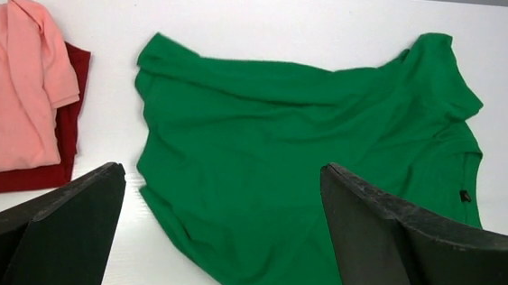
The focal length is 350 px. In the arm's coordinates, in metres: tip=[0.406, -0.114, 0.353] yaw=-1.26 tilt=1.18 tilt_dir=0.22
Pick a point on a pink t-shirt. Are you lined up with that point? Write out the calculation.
Pink t-shirt: pixel (10, 75)
Where the gripper would land if lowered straight down: (181, 210)
Error right in the picture ≈ -0.208 m
Error up in the picture ≈ 0.152 m
Picture right, in the arm's axes = (cos(yaw), sin(yaw)) = (cos(-1.26), sin(-1.26)) = (0.306, -0.952)
Picture up, in the arm's axes = (-sin(yaw), cos(yaw)) = (0.952, 0.306)
Move = error right × picture right + error up × picture up = -0.208 × (0.306, -0.952) + 0.152 × (0.952, 0.306) = (0.081, 0.245) m
Target = tip + move = (0.406, -0.114) + (0.081, 0.245) = (0.487, 0.131) m
Length of the move = √(0.081² + 0.245²) = 0.258 m
Lined up (within 0.02 m)? 0.258 ≥ 0.02, so no
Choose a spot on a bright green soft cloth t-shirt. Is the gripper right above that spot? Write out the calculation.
Bright green soft cloth t-shirt: pixel (244, 132)
Where the gripper would land if lowered straight down: (181, 210)
Error right in the picture ≈ 0.085 m
Error up in the picture ≈ 0.106 m
Picture right, in the arm's axes = (cos(yaw), sin(yaw)) = (cos(-1.26), sin(-1.26)) = (0.306, -0.952)
Picture up, in the arm's axes = (-sin(yaw), cos(yaw)) = (0.952, 0.306)
Move = error right × picture right + error up × picture up = 0.085 × (0.306, -0.952) + 0.106 × (0.952, 0.306) = (0.127, -0.048) m
Target = tip + move = (0.406, -0.114) + (0.127, -0.048) = (0.533, -0.162) m
Length of the move = √(0.127² + (-0.048)²) = 0.136 m
Lined up (within 0.02 m)? 0.136 ≥ 0.02, so no
